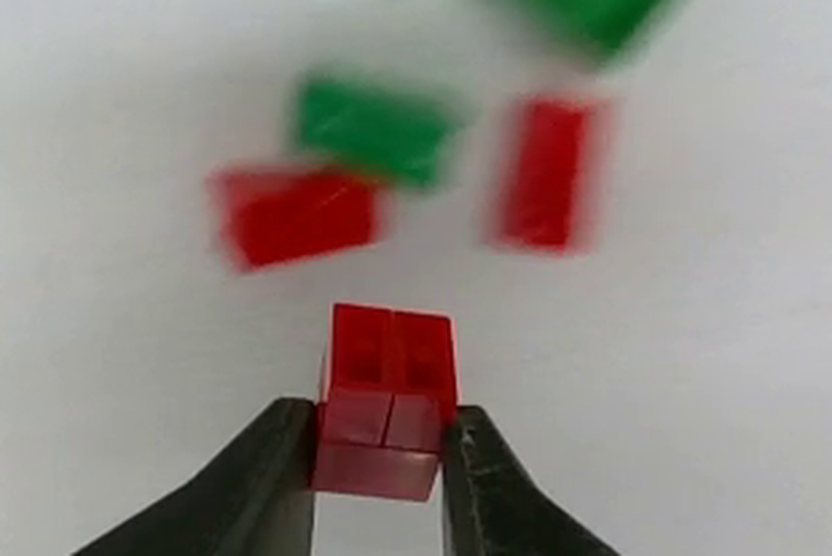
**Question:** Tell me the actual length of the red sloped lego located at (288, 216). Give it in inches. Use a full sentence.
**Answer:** The longest visible dimension of the red sloped lego located at (288, 216) is 1.3 inches.

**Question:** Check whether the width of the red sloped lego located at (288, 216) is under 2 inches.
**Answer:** Yes.

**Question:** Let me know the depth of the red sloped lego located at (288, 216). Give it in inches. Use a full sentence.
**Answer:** The depth at the red sloped lego located at (288, 216) is 8.8 inches.

